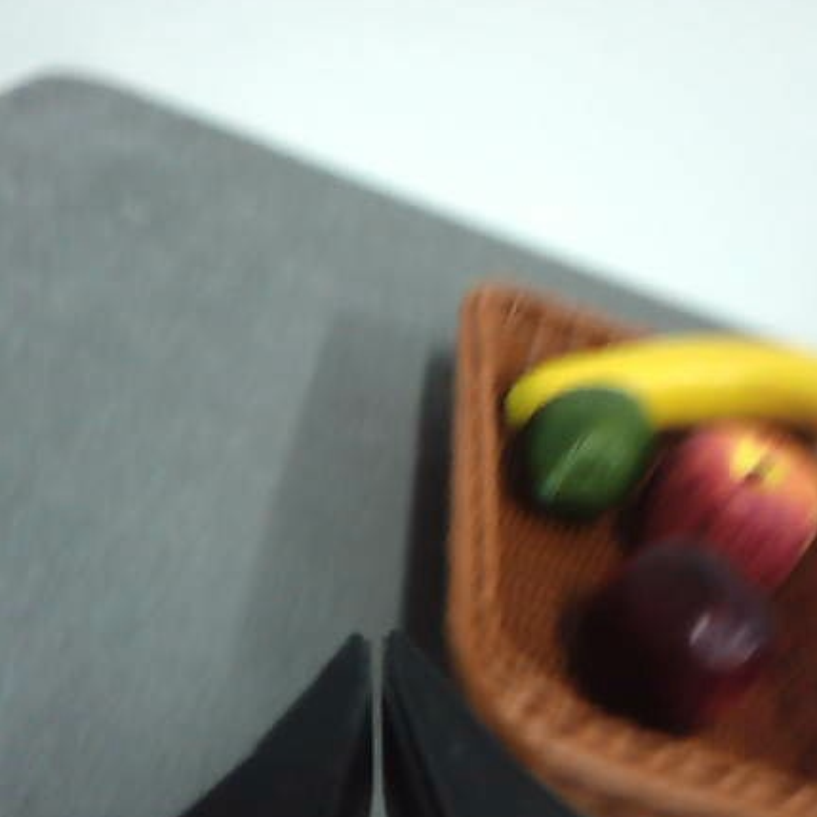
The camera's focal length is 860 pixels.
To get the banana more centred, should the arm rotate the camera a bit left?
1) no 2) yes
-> 1) no
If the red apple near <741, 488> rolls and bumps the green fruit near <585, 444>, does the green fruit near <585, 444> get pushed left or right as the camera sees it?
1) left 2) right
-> 1) left
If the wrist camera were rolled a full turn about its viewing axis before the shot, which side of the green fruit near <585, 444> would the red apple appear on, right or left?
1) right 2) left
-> 1) right
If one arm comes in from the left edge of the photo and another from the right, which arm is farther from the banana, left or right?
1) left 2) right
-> 1) left
